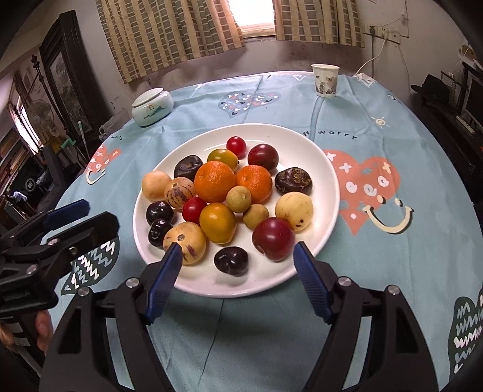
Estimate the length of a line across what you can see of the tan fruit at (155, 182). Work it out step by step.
Physical span ~ 4.3 cm
Opposite edges: (148, 200), (160, 170)
Span in the image = sqrt((160 - 148)**2 + (200 - 170)**2) = 32 px
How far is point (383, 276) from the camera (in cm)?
13.5
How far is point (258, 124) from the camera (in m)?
0.279
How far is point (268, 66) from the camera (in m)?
0.886
